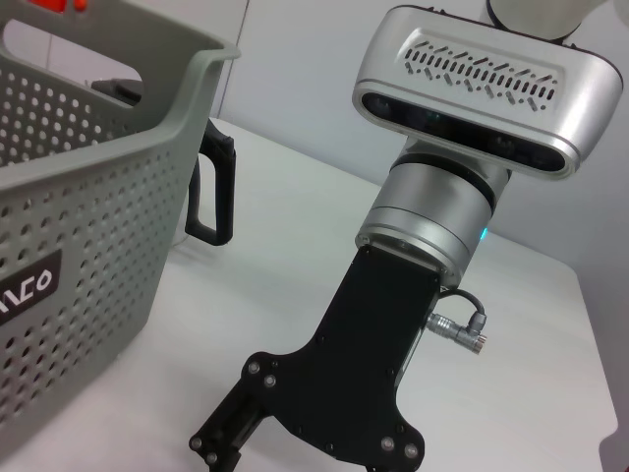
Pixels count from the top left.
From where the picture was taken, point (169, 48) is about 14.5 inches away.
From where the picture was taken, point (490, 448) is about 16.5 inches away.
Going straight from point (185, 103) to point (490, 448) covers 12.2 inches.
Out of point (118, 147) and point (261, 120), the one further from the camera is point (261, 120).
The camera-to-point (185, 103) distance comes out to 11.6 inches.
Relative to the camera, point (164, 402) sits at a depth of 13.9 inches.
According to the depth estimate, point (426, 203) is 11.0 inches from the camera.
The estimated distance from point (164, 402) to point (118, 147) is 6.7 inches.
